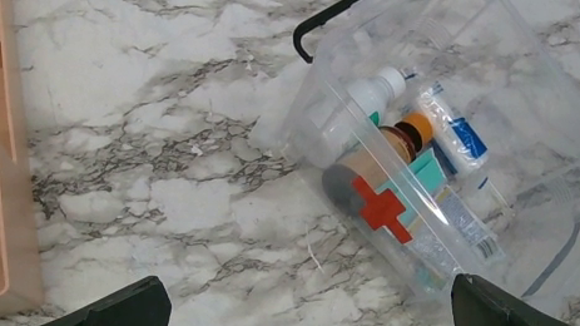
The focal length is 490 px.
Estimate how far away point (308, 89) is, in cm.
30.4
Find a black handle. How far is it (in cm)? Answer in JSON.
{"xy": [318, 20], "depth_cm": 33.4}
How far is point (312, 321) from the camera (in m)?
0.369
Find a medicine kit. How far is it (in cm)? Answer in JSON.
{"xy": [435, 124], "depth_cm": 41.4}
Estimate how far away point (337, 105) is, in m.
0.283
